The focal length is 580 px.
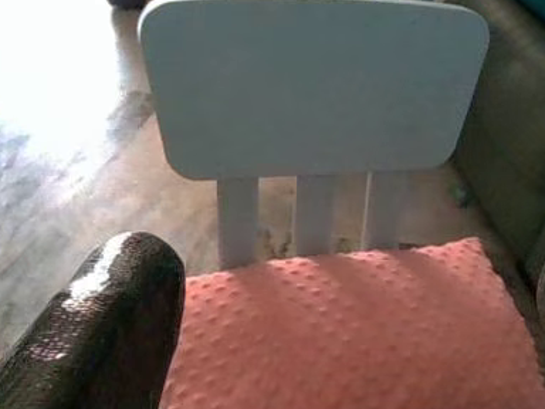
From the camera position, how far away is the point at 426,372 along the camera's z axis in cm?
57.3

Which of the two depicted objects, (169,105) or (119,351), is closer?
(119,351)

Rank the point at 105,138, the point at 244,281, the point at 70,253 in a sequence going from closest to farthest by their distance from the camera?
the point at 244,281 → the point at 70,253 → the point at 105,138

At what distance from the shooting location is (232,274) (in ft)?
2.225

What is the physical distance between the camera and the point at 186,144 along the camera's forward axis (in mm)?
618

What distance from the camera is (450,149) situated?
692mm

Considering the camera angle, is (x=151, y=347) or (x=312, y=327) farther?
(x=312, y=327)

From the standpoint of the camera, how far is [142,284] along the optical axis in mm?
85

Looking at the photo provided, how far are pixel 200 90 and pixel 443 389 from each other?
1.284 feet

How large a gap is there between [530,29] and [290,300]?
0.833 meters

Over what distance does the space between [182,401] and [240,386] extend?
57 mm

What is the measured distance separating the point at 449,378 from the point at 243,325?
8.69 inches

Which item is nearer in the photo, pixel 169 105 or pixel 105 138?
pixel 169 105

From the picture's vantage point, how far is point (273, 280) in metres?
0.660

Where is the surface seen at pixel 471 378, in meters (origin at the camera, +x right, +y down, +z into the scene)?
(0.208, 0.182, 0.580)

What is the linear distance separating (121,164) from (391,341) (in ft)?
3.284

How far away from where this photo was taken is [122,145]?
1489 mm

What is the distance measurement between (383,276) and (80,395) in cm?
62.1

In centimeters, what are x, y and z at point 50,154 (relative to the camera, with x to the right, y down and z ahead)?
(-52.9, -12.0, 144.4)

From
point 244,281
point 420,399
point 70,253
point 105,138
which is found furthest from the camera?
point 105,138

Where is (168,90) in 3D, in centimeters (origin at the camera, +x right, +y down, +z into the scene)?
(-10.2, -11.3, 58.7)

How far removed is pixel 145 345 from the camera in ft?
0.274

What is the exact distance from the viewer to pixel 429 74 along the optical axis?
63.8 centimetres
